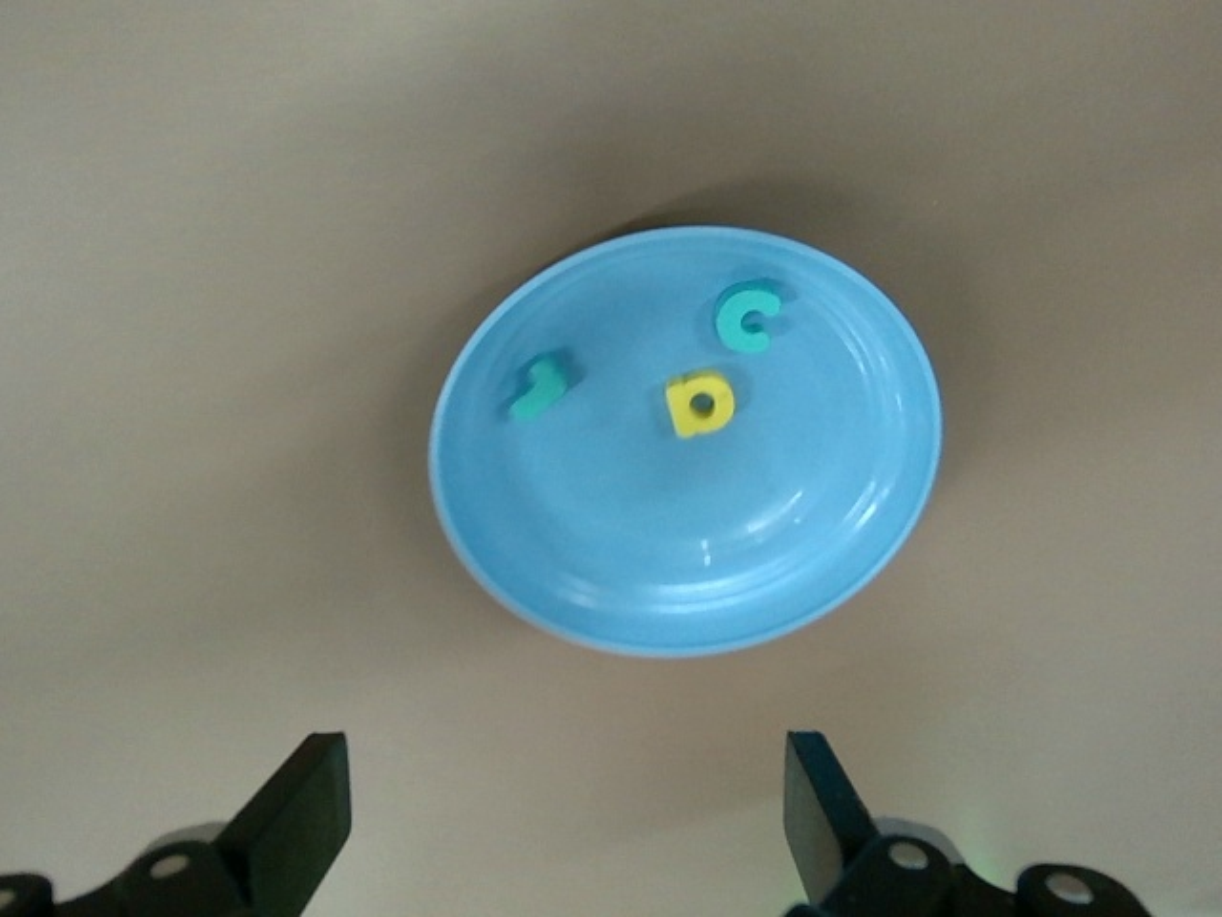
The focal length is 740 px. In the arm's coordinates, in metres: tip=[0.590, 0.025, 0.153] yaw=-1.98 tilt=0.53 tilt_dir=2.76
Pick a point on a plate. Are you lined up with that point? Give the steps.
Plate: at (669, 554)
Spot straight below the gripper: (580, 405)
Gap right in the picture ≈ 0.035 m
Gap up in the picture ≈ -0.076 m
Picture right, in the arm's axes = (cos(yaw), sin(yaw)) = (cos(-1.98), sin(-1.98)) = (-0.398, -0.917)
Picture up, in the arm's axes = (-sin(yaw), cos(yaw)) = (0.917, -0.398)
Move = gap right × picture right + gap up × picture up = 0.035 × (-0.398, -0.917) + (-0.076) × (0.917, -0.398) = (-0.084, -0.002) m
Target = tip + move = (0.590, 0.025) + (-0.084, -0.002) = (0.506, 0.023) m
Distance to move = √((-0.084)² + (-0.002)²) = 0.084 m
Lined up (within 0.02 m)? 0.084 ≥ 0.02, so no
